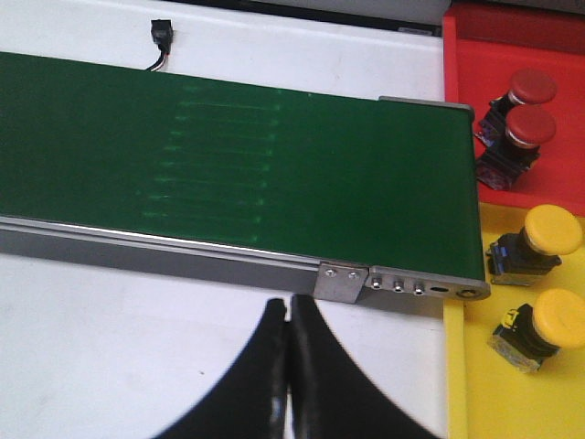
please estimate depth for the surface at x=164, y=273 Approximately 364 mm.
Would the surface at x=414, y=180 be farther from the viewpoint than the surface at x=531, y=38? No.
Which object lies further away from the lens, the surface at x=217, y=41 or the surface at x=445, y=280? The surface at x=217, y=41.
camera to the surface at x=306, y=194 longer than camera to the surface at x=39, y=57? No.
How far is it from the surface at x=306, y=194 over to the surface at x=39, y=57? Approximately 258 mm.
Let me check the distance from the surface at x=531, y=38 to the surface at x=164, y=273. Approximately 460 mm.
